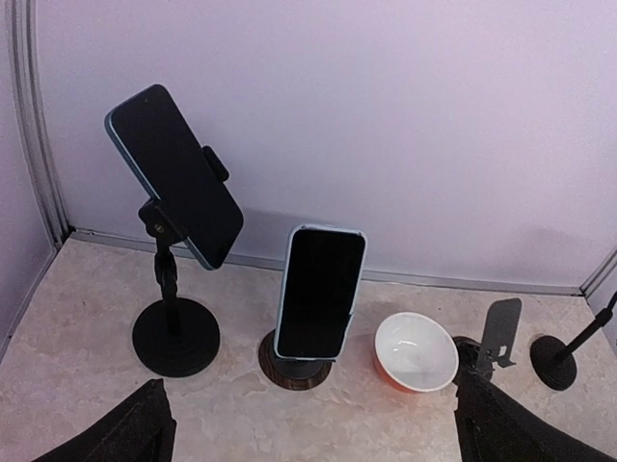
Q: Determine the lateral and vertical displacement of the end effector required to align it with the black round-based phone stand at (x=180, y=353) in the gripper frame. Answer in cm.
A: The gripper should go 15.2 centimeters left and 20.2 centimeters down.
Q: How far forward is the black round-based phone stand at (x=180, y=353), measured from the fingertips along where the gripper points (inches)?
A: That'd be 8.0 inches.
